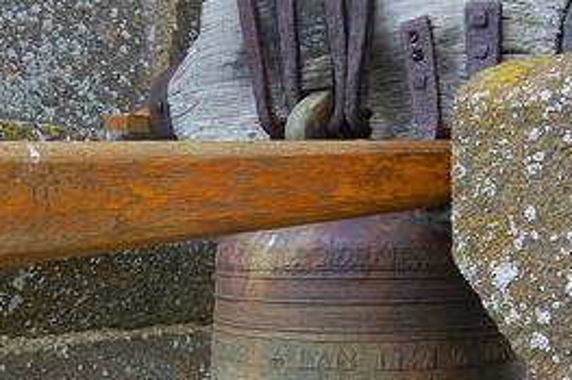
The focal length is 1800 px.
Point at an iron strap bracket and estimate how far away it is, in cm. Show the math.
Pixel: (423, 77)
Edge pixels: (416, 20), (433, 140)
Apparent span = sqrt((433 - 416)**2 + (140 - 20)**2) = 121 px
Actual span ~ 13.7 cm
Depth = focal length * actual span / apparent span = 1800 * 13.7 / 121 = 203.8 cm
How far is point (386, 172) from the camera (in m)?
1.916
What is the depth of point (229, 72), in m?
2.284
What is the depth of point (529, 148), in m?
1.763
